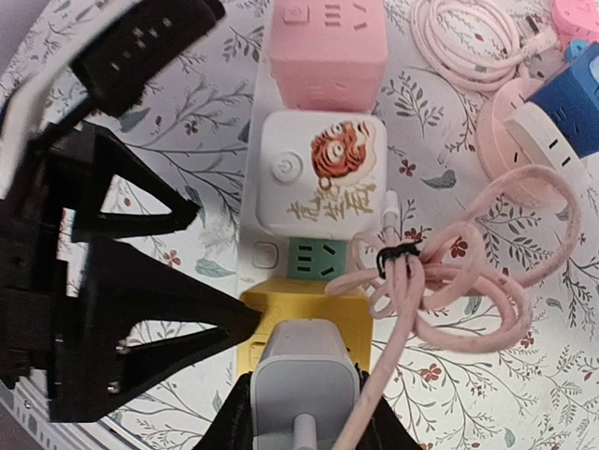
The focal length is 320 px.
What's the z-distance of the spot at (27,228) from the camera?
Roughly 61 millimetres from the viewpoint.
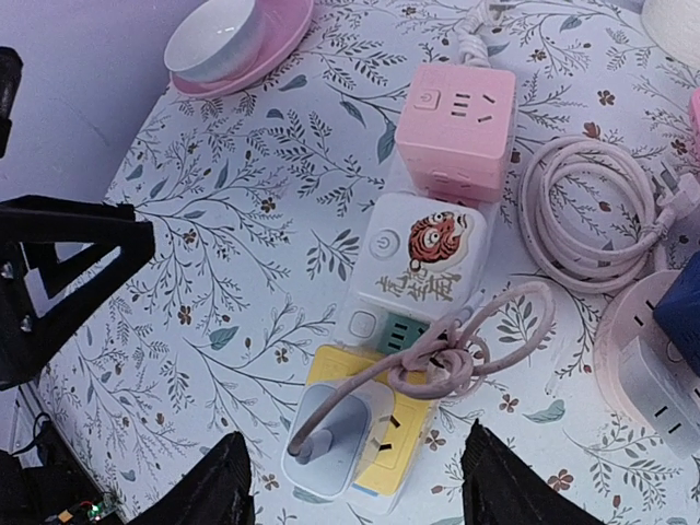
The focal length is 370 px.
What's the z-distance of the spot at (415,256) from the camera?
Roughly 169 millimetres from the viewpoint.
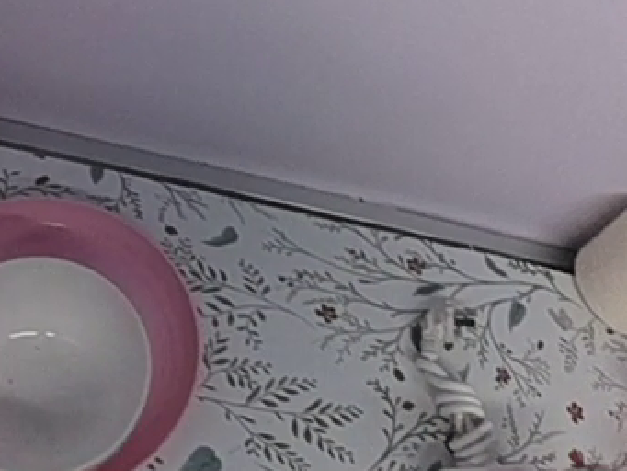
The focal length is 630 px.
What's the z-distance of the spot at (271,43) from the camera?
Roughly 410 millimetres from the viewpoint.
